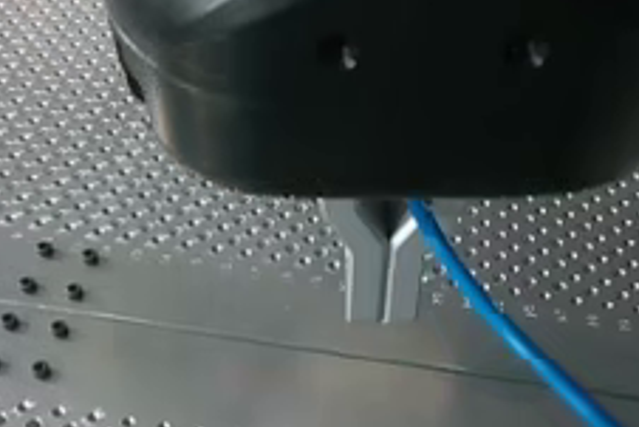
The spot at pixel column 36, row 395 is 0 inches above the table.
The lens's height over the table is 17 inches.
